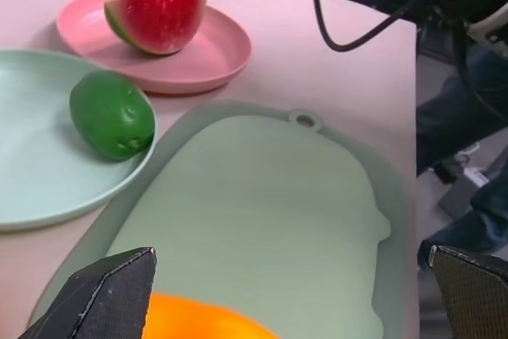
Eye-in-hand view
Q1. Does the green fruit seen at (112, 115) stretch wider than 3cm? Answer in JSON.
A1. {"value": true}

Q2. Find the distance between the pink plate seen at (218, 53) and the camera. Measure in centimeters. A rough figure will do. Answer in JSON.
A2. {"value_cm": 39}

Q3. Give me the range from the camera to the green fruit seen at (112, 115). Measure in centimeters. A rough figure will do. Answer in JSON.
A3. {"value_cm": 26}

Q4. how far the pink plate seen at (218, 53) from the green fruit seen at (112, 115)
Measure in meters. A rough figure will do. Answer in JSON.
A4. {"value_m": 0.18}

